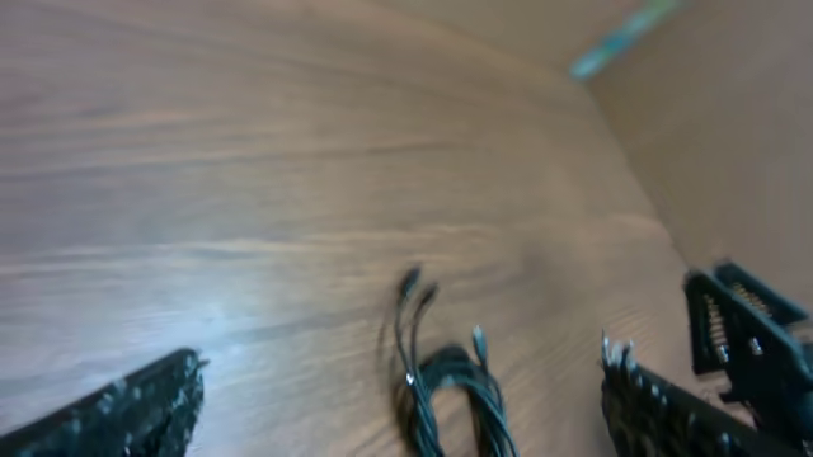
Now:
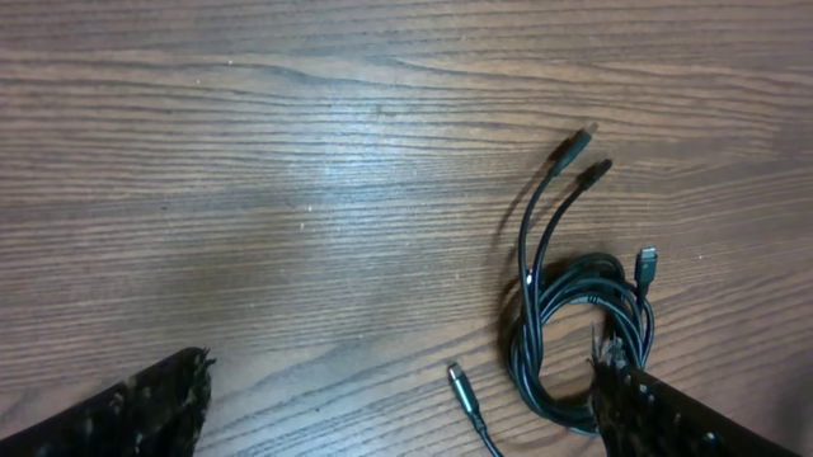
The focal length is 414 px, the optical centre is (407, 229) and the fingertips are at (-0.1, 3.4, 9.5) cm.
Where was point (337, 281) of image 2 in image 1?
[267, 407]
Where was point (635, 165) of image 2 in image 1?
[452, 287]
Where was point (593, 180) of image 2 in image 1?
[431, 299]
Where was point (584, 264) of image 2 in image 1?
[442, 356]
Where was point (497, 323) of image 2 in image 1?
[396, 418]
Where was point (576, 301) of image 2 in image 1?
[445, 385]
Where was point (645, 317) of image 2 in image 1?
[493, 385]
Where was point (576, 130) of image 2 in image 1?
[410, 270]
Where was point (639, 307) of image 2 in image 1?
[487, 378]
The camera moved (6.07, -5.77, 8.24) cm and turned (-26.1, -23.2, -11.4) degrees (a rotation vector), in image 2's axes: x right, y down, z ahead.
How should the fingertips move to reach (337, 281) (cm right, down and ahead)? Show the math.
Match in image 1: (267, 407)
Lens distortion: small
With the camera's turn undone = (267, 407) rotated by (26.1, 23.2, 11.4) degrees = (434, 192)
Parallax in x = 434 - 337 = 97 px
Pixels from centre = 434 - 407 = 27 px
Depth = (focal length * move right - pixels from centre * move ahead) / parallax = (414 * 6.07 - 27 * 8.24) / 97 = (2512.98 - 222.48) / 97 = 2290.5 / 97 = 23.6 cm
Right of the camera = (x - centre x) * depth / focal length = (337 - 407) * 23.6 / 414 = -4.0 cm
Down from the camera = (y - centre y) * depth / focal length = (281 - 229) * 23.6 / 414 = 3.0 cm
From the fingertips = (right, down, depth) - fingertips = (-4.0, 3.0, 23.6) - (-0.1, 3.4, 9.5) = (-3.9, -0.4, 14.1) cm
Between the fingers? no
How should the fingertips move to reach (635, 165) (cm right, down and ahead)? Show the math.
Match in image 1: (452, 287)
Lens distortion: small
With the camera's turn undone = (452, 287) rotated by (26.1, 23.2, 11.4) degrees = (654, 116)
Parallax in y = 116 - 165 = -49 px
Pixels from centre = 116 - 229 = -113 px
Depth = (focal length * move down - pixels from centre * move ahead) / parallax = (414 * (-5.77) - (-113) * 8.24) / (-49) = (-2388.78 - (-931.12)) / (-49) = -1457.66 / (-49) = 29.7 cm
Right of the camera ~ 16.5 cm
Down from the camera ~ -4.6 cm
From the fingertips = (right, down, depth) - fingertips = (16.5, -4.6, 29.7) - (-0.1, 3.4, 9.5) = (16.6, -8.0, 20.2) cm
Between the fingers? no
